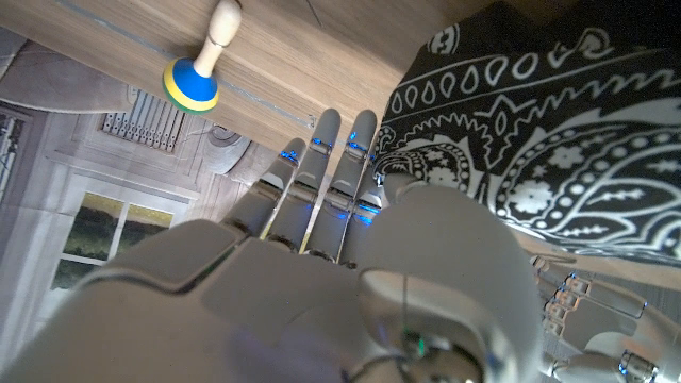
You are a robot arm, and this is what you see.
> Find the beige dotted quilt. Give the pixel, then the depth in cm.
I can't see the beige dotted quilt here.
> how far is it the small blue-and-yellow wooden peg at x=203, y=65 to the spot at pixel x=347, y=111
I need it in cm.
15 cm
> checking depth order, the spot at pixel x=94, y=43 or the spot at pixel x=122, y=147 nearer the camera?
the spot at pixel x=94, y=43
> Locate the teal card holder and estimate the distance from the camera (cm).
I can't spot any teal card holder.
